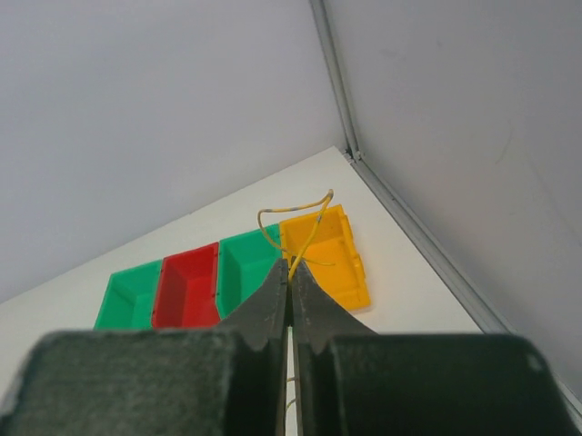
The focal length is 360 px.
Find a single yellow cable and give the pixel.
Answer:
(305, 232)

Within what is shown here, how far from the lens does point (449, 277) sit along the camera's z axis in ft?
1.90

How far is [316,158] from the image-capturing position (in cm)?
88.1

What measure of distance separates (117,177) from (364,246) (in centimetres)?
56.0

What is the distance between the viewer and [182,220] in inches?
34.92

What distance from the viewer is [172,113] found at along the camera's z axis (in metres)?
0.74

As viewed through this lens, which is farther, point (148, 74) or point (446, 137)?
point (148, 74)

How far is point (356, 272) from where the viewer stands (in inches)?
21.39

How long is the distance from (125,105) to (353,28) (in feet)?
1.50

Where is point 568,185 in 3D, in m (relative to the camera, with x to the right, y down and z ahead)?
(0.244, -0.033, 0.310)

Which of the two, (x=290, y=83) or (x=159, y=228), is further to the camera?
(x=159, y=228)

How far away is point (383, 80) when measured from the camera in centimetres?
58.1

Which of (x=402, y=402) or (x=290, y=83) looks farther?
(x=290, y=83)

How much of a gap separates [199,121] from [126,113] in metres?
0.14

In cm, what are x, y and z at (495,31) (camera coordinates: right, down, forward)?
(18.1, -17.1, 31.2)

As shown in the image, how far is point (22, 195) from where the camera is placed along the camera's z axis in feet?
2.47

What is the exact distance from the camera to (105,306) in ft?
2.16

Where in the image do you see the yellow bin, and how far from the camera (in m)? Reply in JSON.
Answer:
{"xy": [332, 259], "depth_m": 0.650}

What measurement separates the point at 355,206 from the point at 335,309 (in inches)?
25.68
